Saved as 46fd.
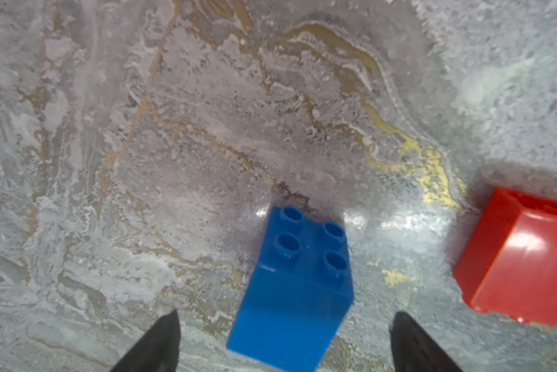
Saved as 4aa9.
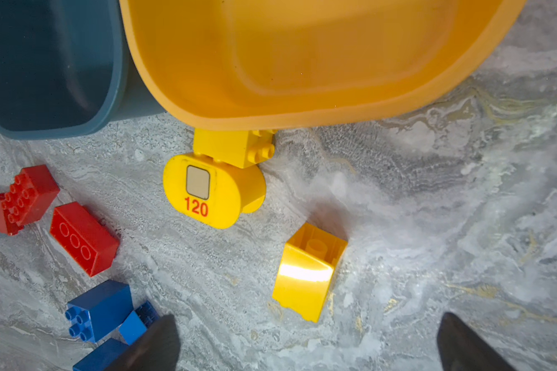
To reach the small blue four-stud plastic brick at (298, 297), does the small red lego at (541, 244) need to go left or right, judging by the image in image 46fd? Left.
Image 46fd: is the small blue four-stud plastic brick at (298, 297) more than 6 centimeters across No.
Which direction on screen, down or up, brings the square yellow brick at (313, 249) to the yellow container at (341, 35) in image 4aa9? Up.
